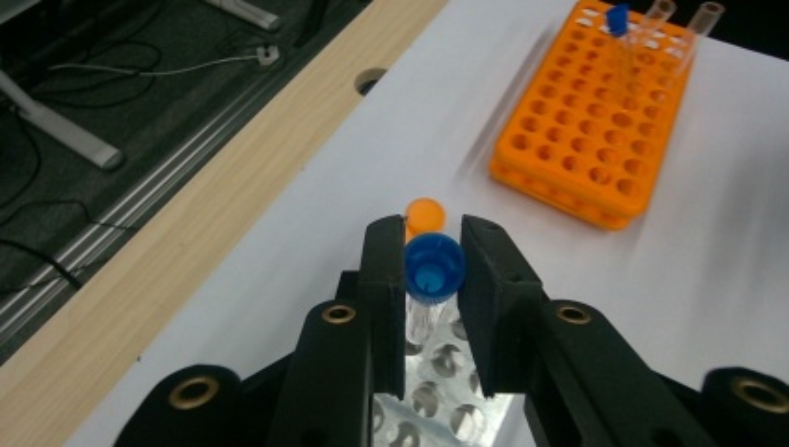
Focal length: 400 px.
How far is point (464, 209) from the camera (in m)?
0.356
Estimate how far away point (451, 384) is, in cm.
21.9
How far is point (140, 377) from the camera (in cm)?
28.7
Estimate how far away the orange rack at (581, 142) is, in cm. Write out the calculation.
Actual size ≈ 12.5 cm
Opposite edges: (526, 89), (669, 136)
Size in the image = √((669 − 526)² + (136 − 89)²) = 151 px
Distance from the camera = focal length × actual size / size in the image = 400 × 12.5 / 151 = 33.1 cm
